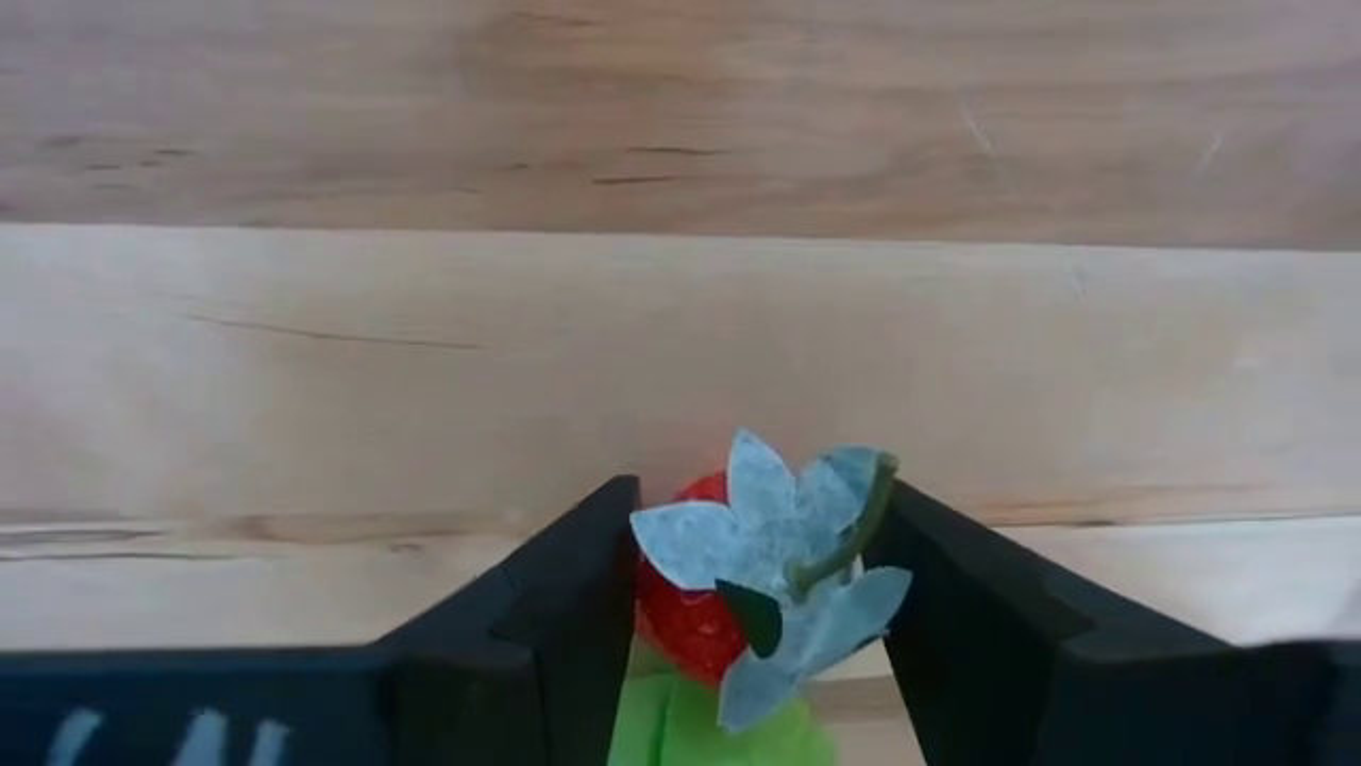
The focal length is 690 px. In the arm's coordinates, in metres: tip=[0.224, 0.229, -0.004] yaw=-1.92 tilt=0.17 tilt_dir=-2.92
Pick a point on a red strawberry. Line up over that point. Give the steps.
Red strawberry: pixel (685, 603)
Going straight down, the gripper lands at: (761, 503)
Gap right in the image ≈ -0.013 m
Gap up in the image ≈ 0.001 m
Image right, in the arm's axes = (cos(yaw), sin(yaw)) = (cos(-1.92), sin(-1.92)) = (-0.342, -0.940)
Image up, in the arm's axes = (-sin(yaw), cos(yaw)) = (0.940, -0.342)
Move = gap right × image right + gap up × image up = -0.013 × (-0.342, -0.940) + 0.001 × (0.940, -0.342) = (0.005, 0.012) m
Goal = tip + move = (0.224, 0.229) + (0.005, 0.012) = (0.229, 0.241) m
Length of the move = √(0.005² + 0.012²) = 0.013 m
Lined up already (within 0.02 m)? 0.013 < 0.02, so yes
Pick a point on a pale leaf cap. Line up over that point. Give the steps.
Pale leaf cap: pixel (851, 511)
Going straight down, the gripper lands at: (761, 503)
Gap right in the image ≈ 0.009 m
Gap up in the image ≈ 0.012 m
Image right, in the arm's axes = (cos(yaw), sin(yaw)) = (cos(-1.92), sin(-1.92)) = (-0.342, -0.940)
Image up, in the arm's axes = (-sin(yaw), cos(yaw)) = (0.940, -0.342)
Move = gap right × image right + gap up × image up = 0.009 × (-0.342, -0.940) + 0.012 × (0.940, -0.342) = (0.008, -0.013) m
Goal = tip + move = (0.224, 0.229) + (0.008, -0.013) = (0.232, 0.216) m
Length of the move = √(0.008² + (-0.013)²) = 0.015 m
Lined up already (within 0.02 m)? 0.015 < 0.02, so yes
